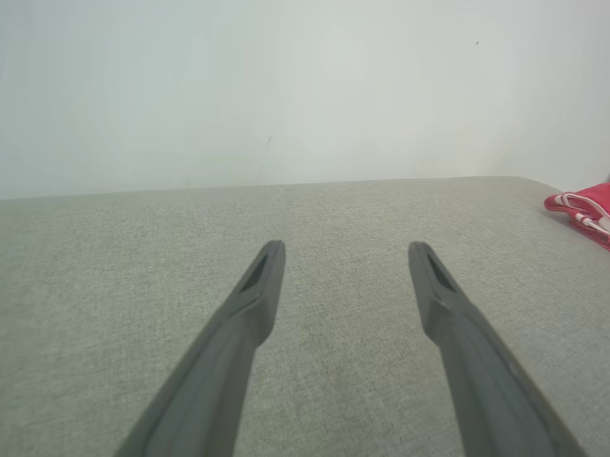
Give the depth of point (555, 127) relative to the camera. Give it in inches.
Around 29.7 inches
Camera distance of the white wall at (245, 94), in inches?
Around 18.6 inches
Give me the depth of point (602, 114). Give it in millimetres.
Around 794 millimetres
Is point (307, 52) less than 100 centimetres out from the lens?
Yes
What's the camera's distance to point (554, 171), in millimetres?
Around 847 millimetres
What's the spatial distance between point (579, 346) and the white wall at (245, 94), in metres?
Around 0.484 metres
